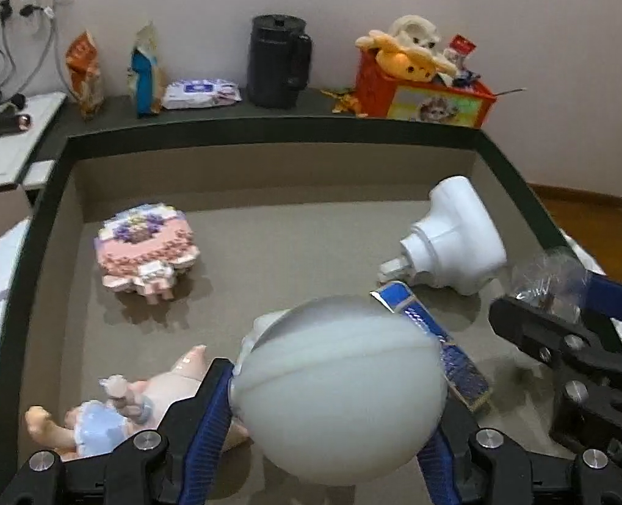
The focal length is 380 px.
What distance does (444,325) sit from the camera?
0.664 feet

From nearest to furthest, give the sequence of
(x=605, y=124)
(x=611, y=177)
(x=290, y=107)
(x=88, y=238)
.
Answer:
(x=88, y=238) → (x=290, y=107) → (x=605, y=124) → (x=611, y=177)

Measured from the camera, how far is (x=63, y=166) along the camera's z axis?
0.590 feet

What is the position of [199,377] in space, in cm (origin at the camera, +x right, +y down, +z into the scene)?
(-4.3, 4.8, 13.5)

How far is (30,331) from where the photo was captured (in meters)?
0.131

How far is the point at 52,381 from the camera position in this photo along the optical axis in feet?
0.455

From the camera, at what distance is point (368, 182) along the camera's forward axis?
0.258 m

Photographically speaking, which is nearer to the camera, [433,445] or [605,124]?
[433,445]

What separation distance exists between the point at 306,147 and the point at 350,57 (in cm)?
89.6

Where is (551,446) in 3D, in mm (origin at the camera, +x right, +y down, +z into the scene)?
(135, 107, 158)

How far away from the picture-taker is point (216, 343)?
0.178 m

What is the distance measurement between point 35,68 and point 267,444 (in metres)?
1.164

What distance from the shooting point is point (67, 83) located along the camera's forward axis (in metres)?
0.827

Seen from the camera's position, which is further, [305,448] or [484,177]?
[484,177]

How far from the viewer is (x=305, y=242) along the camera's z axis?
0.744 ft

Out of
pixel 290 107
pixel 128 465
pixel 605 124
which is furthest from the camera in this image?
pixel 605 124

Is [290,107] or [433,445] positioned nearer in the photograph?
[433,445]

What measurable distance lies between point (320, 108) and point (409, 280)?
0.851 metres

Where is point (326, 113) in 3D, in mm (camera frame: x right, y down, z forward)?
(41, -364, 936)

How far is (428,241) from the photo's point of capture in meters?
0.191

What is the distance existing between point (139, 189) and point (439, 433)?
0.215 meters

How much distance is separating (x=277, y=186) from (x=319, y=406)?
193 mm

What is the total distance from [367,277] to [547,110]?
1.430 meters
